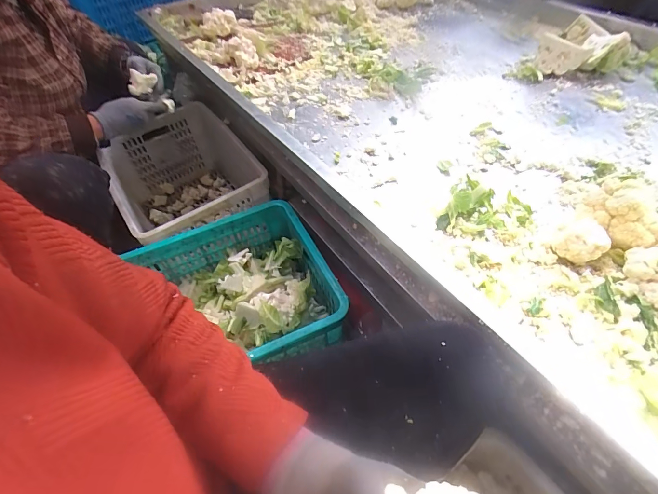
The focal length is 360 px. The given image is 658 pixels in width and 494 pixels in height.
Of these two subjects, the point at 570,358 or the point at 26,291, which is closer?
the point at 26,291

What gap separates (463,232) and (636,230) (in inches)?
9.68

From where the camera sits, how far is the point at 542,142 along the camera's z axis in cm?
76.6

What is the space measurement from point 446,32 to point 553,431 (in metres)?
1.230

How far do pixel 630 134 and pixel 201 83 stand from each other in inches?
44.65

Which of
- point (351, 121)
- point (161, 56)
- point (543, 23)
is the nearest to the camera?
point (351, 121)

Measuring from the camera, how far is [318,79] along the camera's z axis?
1.012 m

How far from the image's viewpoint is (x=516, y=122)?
0.826 m

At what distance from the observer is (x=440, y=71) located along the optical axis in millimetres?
1021

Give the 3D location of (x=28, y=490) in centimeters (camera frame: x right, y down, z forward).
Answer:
(-12.4, 10.1, 14.7)

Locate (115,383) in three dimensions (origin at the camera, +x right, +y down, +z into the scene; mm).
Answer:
(-118, 76, 198)

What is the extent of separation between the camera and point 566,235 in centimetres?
54.4

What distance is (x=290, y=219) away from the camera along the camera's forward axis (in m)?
0.800

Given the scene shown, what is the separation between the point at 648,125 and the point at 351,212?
733 millimetres

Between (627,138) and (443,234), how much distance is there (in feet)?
1.667

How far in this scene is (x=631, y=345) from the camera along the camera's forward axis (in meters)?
0.451

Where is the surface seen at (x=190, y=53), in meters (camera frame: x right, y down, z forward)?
(-0.398, -0.556, 1.028)

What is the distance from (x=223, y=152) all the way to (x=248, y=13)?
0.596 m

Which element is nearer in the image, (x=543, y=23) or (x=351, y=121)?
(x=351, y=121)

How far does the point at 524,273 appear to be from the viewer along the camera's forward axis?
0.543 meters

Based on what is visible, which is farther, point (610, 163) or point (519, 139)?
point (519, 139)

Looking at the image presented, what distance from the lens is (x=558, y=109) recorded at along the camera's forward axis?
0.854 meters

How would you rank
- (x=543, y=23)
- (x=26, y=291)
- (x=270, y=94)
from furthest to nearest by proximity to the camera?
(x=543, y=23) > (x=270, y=94) > (x=26, y=291)
